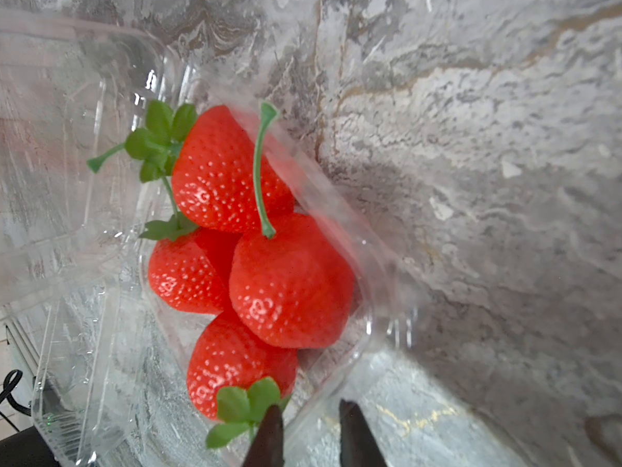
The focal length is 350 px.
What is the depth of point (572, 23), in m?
0.08
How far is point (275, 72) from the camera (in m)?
0.13
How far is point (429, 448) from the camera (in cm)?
10.9
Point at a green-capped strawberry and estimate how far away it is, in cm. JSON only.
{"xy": [233, 358], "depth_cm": 11.2}
